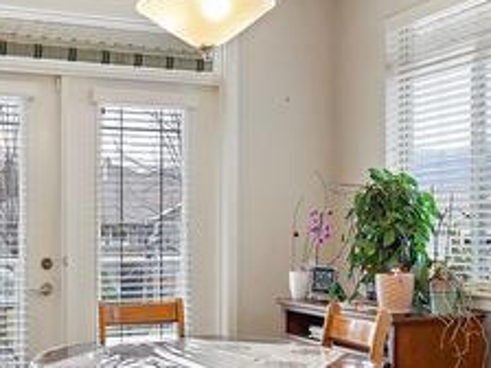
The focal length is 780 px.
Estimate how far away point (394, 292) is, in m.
3.531
